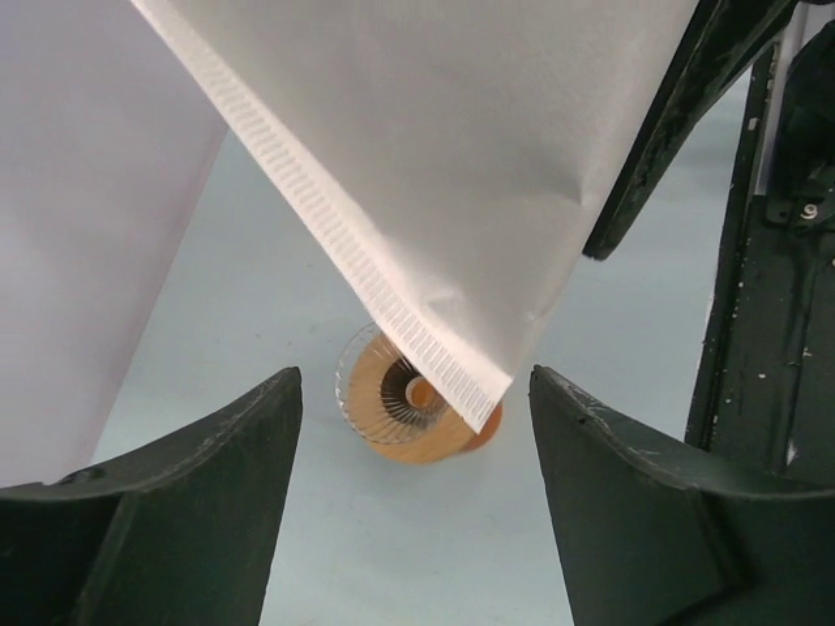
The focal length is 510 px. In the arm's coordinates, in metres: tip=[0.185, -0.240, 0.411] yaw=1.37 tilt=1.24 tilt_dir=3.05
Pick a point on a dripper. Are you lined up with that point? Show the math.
Dripper: at (390, 399)
Where the gripper would land if lowered vertically: (551, 461)
Gap right in the picture ≈ -0.115 m
Gap up in the picture ≈ 0.046 m
Picture right, in the arm's axes = (cos(yaw), sin(yaw)) = (cos(1.37), sin(1.37)) = (0.199, 0.980)
Picture up, in the arm's axes = (-sin(yaw), cos(yaw)) = (-0.980, 0.199)
Move = gap right * picture right + gap up * picture up = -0.115 * (0.199, 0.980) + 0.046 * (-0.980, 0.199) = (-0.068, -0.104) m
Goal = tip + move = (0.185, -0.240) + (-0.068, -0.104) = (0.117, -0.344) m
Distance to move = sqrt((-0.068)^2 + (-0.104)^2) = 0.124 m
Lined up (within 0.02 m)? 0.124 >= 0.02, so no
